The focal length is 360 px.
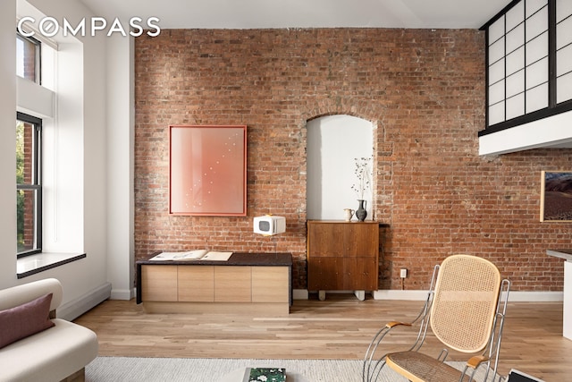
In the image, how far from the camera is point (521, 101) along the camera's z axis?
456 centimetres

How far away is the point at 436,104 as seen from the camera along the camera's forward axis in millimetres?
5391

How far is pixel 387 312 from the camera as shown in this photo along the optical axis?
4.89 meters

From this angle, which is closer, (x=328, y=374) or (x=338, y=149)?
(x=328, y=374)

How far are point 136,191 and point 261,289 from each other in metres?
2.49

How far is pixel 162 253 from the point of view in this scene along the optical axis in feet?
17.2

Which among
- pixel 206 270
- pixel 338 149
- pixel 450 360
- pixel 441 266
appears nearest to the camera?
pixel 441 266

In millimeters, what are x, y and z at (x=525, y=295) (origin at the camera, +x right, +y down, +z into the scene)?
(3593, 1572, 5367)

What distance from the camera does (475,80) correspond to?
17.7 ft

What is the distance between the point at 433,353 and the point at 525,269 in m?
2.74

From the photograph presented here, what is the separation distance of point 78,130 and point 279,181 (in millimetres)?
2830

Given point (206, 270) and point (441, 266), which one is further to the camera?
point (206, 270)

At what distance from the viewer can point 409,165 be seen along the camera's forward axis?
213 inches

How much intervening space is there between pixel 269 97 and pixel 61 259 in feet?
11.5

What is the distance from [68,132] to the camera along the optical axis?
187 inches

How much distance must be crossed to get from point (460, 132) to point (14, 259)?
5862mm

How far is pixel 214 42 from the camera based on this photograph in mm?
5410

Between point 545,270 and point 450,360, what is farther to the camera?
point 545,270

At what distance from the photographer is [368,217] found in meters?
5.62

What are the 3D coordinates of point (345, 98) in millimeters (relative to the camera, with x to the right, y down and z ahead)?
(902, -1397, 5418)

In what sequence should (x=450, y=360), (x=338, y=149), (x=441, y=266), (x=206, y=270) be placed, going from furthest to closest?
1. (x=338, y=149)
2. (x=206, y=270)
3. (x=450, y=360)
4. (x=441, y=266)

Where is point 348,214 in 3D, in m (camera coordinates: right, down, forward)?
(0.93, 0.35, 5.37)

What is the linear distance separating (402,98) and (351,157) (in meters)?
1.15
